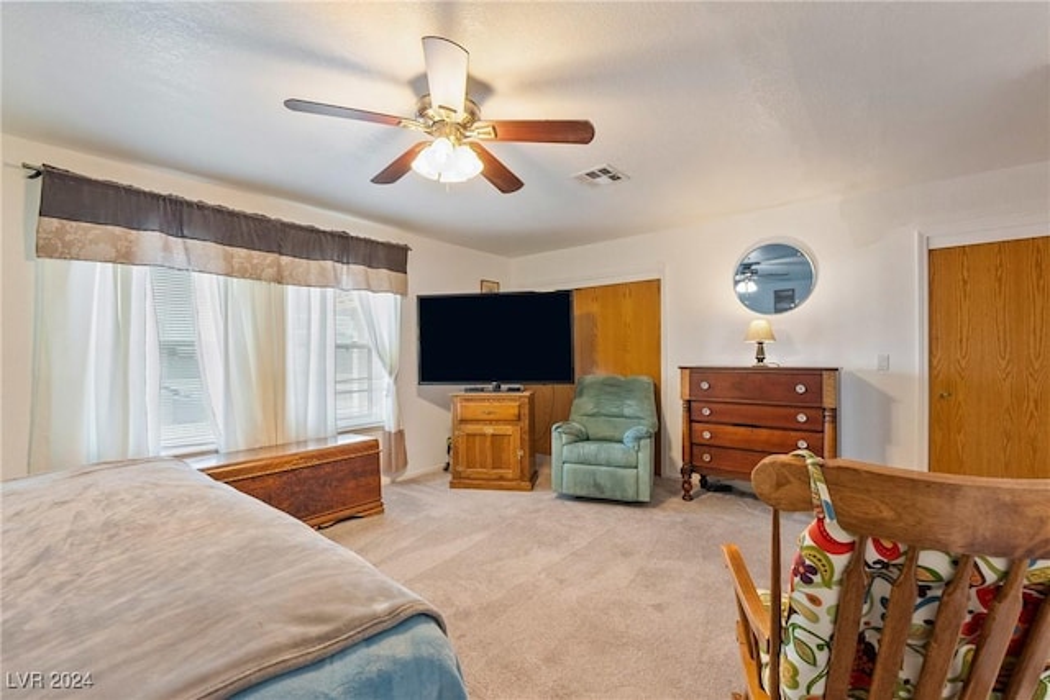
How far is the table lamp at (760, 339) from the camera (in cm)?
338.9
